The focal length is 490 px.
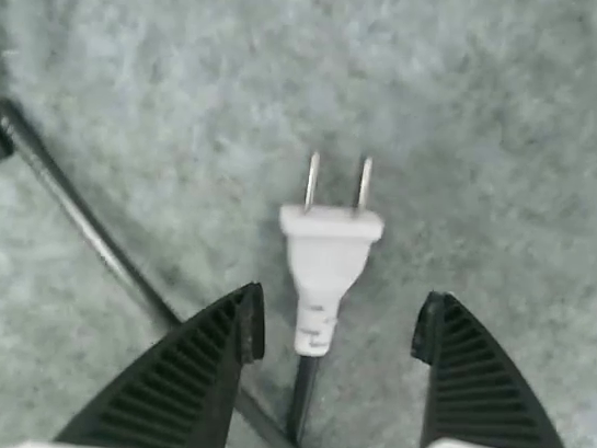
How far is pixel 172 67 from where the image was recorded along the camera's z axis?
0.114 metres

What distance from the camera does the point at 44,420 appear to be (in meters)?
0.143

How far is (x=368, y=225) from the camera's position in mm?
127

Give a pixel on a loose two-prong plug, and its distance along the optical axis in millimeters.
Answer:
(329, 245), 127 millimeters

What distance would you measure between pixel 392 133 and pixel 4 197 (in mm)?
97

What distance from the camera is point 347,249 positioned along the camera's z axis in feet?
0.420

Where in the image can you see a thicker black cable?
(85,221)

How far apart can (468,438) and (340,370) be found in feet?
0.217

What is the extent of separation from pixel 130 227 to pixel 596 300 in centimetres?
13.3

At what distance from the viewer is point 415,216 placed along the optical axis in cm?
13.1

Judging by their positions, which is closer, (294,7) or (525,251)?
(294,7)

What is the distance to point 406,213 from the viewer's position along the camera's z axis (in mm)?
130

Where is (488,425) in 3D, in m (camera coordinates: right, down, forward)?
(0.032, 0.035, 0.085)

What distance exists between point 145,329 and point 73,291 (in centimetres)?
2.1

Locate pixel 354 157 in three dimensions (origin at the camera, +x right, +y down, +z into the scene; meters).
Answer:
(0.014, -0.017, 0.124)

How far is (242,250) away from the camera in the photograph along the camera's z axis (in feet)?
0.428

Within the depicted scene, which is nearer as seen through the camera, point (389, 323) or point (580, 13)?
point (580, 13)

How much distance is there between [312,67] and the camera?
0.382ft
